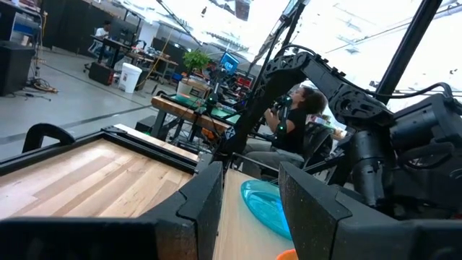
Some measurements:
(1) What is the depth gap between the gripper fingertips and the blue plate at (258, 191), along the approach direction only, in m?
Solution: About 0.237m along the axis.
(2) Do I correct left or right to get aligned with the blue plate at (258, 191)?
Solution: The blue plate at (258, 191)? right.
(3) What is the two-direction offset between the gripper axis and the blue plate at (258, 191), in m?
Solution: It's 0.033m right and 0.172m down in the gripper's frame.
